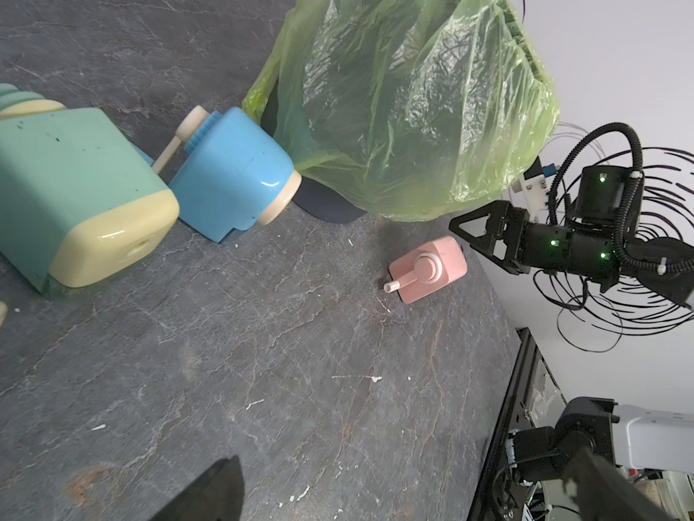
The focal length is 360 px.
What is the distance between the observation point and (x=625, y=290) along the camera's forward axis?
0.595 meters

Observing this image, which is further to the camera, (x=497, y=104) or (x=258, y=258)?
(x=258, y=258)

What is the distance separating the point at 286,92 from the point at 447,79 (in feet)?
0.376

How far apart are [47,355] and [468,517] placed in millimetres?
410

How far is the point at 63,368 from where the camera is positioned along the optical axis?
8.73 inches

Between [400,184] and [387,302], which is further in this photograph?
[387,302]

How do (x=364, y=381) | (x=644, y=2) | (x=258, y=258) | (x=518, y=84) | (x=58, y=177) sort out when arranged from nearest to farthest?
(x=58, y=177), (x=518, y=84), (x=258, y=258), (x=364, y=381), (x=644, y=2)

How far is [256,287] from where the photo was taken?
12.67 inches

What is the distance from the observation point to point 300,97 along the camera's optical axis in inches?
10.12

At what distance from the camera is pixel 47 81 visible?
11.05 inches

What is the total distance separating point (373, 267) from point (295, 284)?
12.3 centimetres

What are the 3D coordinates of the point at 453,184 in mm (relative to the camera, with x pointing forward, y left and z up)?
(269, -84, 55)

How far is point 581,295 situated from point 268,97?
0.648 m

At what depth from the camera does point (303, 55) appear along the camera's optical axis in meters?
0.249

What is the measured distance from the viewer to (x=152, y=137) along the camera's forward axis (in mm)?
315

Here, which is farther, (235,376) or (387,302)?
(387,302)

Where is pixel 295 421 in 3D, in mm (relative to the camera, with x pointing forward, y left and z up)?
(296, 39, -122)

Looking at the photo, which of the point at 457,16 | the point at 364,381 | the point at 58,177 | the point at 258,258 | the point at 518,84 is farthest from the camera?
the point at 364,381

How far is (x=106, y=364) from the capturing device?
9.23 inches

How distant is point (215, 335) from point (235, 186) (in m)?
0.103

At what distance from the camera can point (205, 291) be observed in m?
0.292

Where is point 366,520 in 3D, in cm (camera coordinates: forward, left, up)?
(30.0, -1.8, -20.8)

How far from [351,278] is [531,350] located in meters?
0.485
